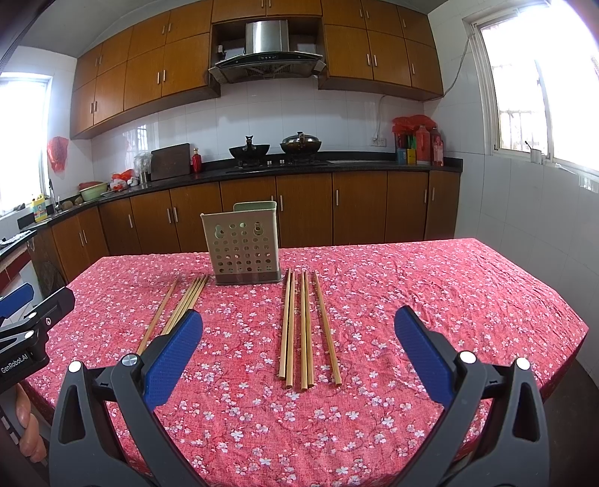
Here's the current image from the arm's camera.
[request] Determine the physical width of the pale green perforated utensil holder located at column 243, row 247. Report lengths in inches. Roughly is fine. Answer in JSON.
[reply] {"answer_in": 5}
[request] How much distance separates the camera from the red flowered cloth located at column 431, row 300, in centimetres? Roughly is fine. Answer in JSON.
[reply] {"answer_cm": 35}
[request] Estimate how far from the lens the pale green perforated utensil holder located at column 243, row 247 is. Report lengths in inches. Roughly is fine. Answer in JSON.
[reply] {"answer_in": 16}
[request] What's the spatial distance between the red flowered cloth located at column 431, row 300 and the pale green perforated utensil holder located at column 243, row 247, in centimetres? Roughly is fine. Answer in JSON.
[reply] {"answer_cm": 35}
